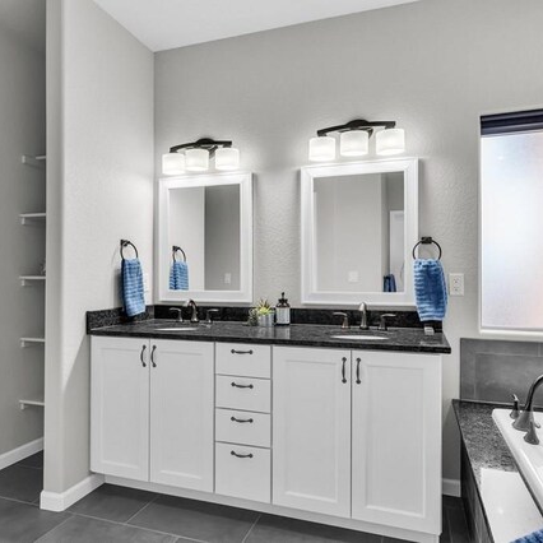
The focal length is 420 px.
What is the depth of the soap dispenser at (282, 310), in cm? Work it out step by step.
Edge pixels: (283, 291), (282, 325)
Real size ≈ 21.3 cm
Size in the image = √((283 - 282)² + (325 - 291)²) = 34 px
Distance = focal length × real size / size in the image = 420 × 21.3 / 34 = 263.1 cm
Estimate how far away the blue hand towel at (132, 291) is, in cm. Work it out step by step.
Edge pixels: (130, 257), (135, 316)
Real size ≈ 37.2 cm
Size in the image = √((135 - 130)² + (316 - 257)²) = 59 px
Distance = focal length × real size / size in the image = 420 × 37.2 / 59 = 264.8 cm
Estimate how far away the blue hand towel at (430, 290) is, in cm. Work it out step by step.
Edge pixels: (429, 258), (431, 321)
Real size ≈ 35.0 cm
Size in the image = √((431 - 429)² + (321 - 258)²) = 63 px
Distance = focal length × real size / size in the image = 420 × 35.0 / 63 = 233.3 cm
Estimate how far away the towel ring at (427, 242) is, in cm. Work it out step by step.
Edge pixels: (411, 251), (442, 251)
Real size ≈ 17.9 cm
Size in the image = 442 - 411 = 31 px
Distance = focal length × real size / size in the image = 420 × 17.9 / 31 = 242.5 cm
